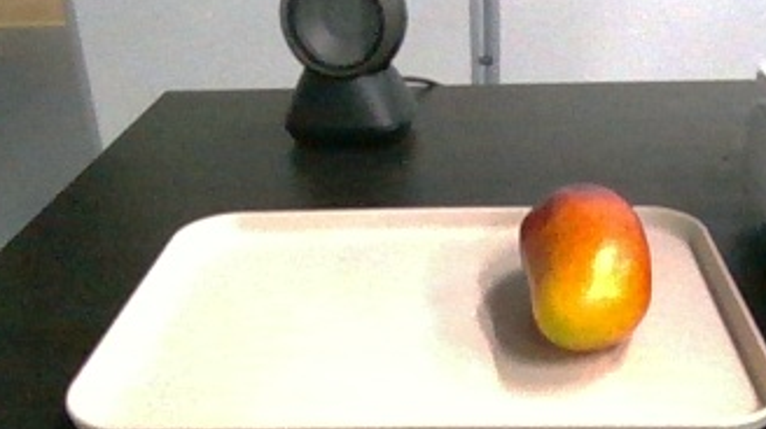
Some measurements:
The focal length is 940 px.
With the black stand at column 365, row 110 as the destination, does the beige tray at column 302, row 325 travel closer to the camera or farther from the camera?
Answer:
Farther
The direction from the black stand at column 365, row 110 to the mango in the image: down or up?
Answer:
Down
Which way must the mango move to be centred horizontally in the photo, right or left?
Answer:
Left
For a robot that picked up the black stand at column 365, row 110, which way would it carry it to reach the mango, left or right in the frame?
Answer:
Right
